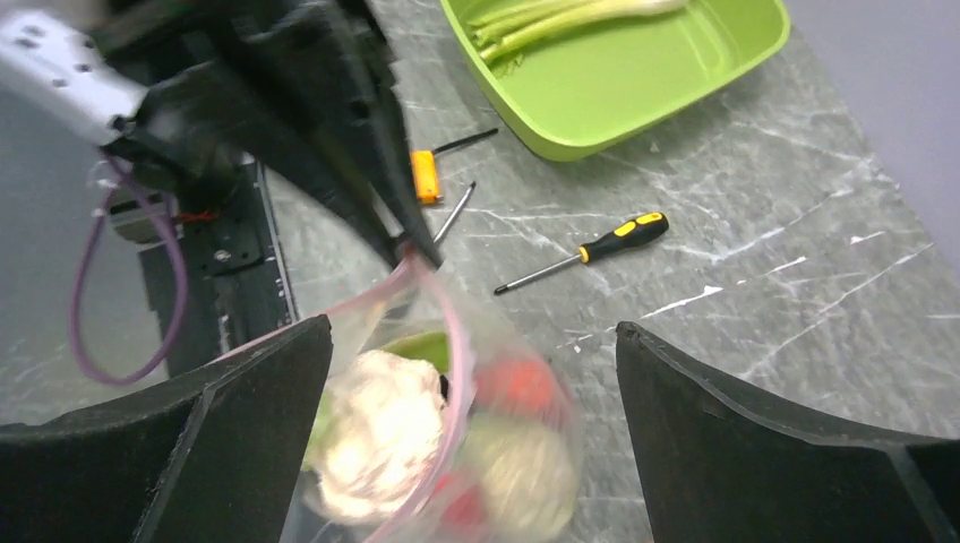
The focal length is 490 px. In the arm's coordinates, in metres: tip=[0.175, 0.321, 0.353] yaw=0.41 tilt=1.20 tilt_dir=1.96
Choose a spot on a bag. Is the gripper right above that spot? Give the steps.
Bag: pixel (431, 389)
Going straight down, the gripper lands at: (464, 404)
Error right in the picture ~ -0.022 m
Error up in the picture ~ -0.001 m
Picture right, in the arm's axes = (cos(yaw), sin(yaw)) = (cos(0.41), sin(0.41)) = (0.917, 0.399)
Picture up, in the arm's axes = (-sin(yaw), cos(yaw)) = (-0.399, 0.917)
Move = error right * picture right + error up * picture up = -0.022 * (0.917, 0.399) + (-0.001) * (-0.399, 0.917) = (-0.020, -0.010) m
Target = tip + move = (0.175, 0.321) + (-0.020, -0.010) = (0.155, 0.311) m
Distance to move = sqrt((-0.020)**2 + (-0.010)**2) = 0.022 m
Lined up (within 0.02 m)? 0.022 >= 0.02, so no
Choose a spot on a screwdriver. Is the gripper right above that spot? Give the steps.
Screwdriver: pixel (648, 226)
Going straight down, the gripper lands at: (464, 404)
Error right in the picture ~ 0.188 m
Error up in the picture ~ 0.180 m
Picture right, in the arm's axes = (cos(yaw), sin(yaw)) = (cos(0.41), sin(0.41)) = (0.917, 0.399)
Picture up, in the arm's axes = (-sin(yaw), cos(yaw)) = (-0.399, 0.917)
Move = error right * picture right + error up * picture up = 0.188 * (0.917, 0.399) + 0.180 * (-0.399, 0.917) = (0.101, 0.240) m
Target = tip + move = (0.175, 0.321) + (0.101, 0.240) = (0.276, 0.561) m
Distance to move = sqrt(0.101**2 + 0.240**2) = 0.260 m
Lined up (within 0.02 m)? 0.260 >= 0.02, so no
